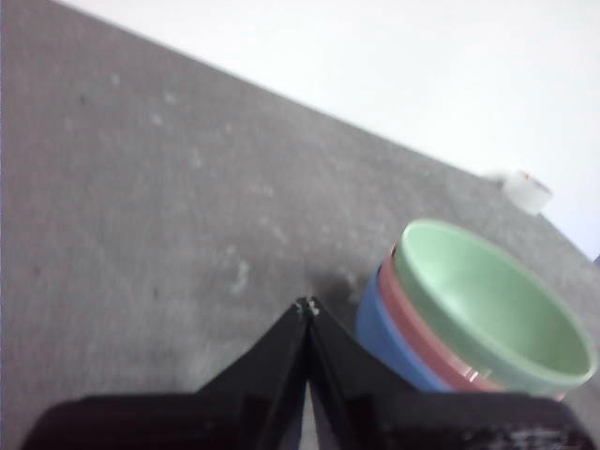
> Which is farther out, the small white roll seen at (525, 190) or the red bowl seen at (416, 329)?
The small white roll.
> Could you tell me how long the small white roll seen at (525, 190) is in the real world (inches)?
4.7 inches.
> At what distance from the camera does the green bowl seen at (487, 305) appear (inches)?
14.4 inches.
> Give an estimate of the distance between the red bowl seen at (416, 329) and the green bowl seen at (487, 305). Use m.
0.145 metres.
